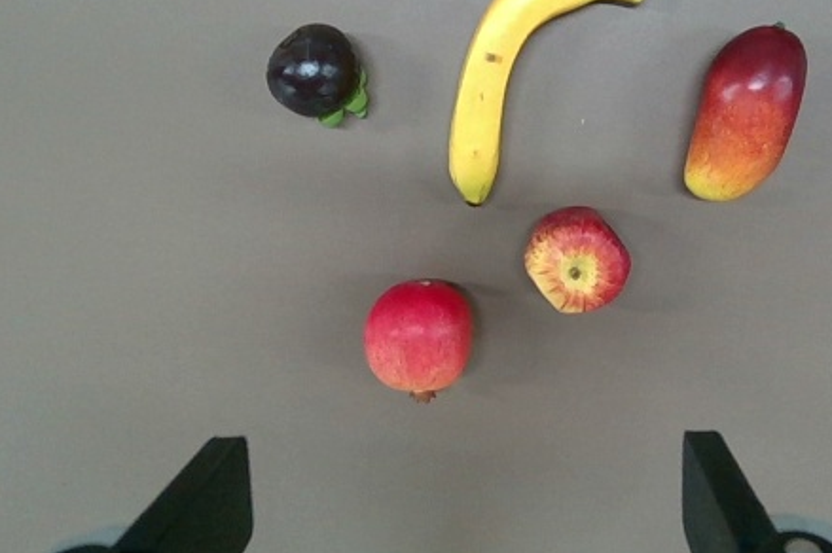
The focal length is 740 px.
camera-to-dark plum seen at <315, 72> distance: 47 centimetres
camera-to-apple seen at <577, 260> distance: 48 centimetres
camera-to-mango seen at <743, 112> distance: 46 centimetres
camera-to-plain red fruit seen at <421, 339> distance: 49 centimetres
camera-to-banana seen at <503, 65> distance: 48 centimetres
